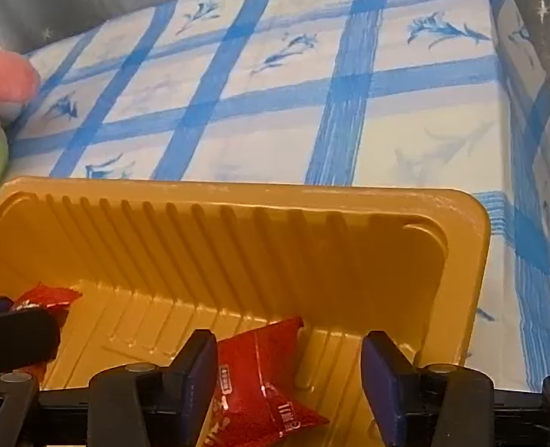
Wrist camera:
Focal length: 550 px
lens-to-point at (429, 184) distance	278 millimetres.
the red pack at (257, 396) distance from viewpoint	201 millimetres.
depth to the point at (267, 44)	437 millimetres.
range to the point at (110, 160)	414 millimetres.
